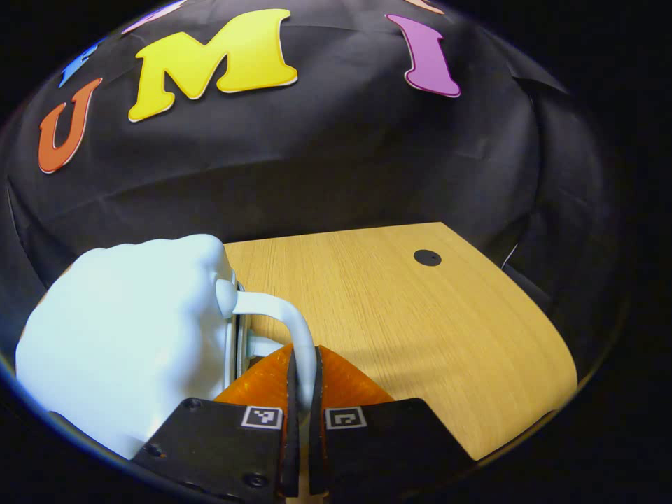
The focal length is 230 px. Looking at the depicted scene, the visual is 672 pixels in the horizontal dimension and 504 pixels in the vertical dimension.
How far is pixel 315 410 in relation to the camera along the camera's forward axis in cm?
7.1

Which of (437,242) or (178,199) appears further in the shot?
(437,242)

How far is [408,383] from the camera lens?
0.618 ft

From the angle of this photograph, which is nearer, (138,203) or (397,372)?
(397,372)

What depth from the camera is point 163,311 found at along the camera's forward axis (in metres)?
0.10

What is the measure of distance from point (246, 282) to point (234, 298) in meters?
0.20

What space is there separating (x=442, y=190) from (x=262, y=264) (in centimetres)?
43.5

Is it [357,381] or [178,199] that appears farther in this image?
[178,199]

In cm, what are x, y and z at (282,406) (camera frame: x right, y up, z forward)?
(-2.0, -7.4, 7.0)

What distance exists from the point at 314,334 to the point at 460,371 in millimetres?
187

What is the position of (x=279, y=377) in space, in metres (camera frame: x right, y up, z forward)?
(-0.027, -0.074, 0.095)

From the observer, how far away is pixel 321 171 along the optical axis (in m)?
0.39

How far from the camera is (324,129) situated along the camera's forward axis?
34.4 cm

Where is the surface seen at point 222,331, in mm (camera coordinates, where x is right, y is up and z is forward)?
(-79, -64, 132)

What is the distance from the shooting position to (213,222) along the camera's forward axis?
401 mm

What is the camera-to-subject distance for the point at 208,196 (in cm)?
36.5

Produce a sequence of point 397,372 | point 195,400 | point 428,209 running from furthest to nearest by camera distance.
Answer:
point 428,209 → point 397,372 → point 195,400

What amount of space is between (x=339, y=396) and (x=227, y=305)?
0.10 meters

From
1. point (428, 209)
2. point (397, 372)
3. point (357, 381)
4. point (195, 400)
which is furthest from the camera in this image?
point (428, 209)

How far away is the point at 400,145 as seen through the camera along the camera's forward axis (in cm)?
38.8

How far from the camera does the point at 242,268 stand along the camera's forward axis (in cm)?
35.8

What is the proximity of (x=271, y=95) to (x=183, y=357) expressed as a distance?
16.83 inches

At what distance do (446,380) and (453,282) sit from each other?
190mm
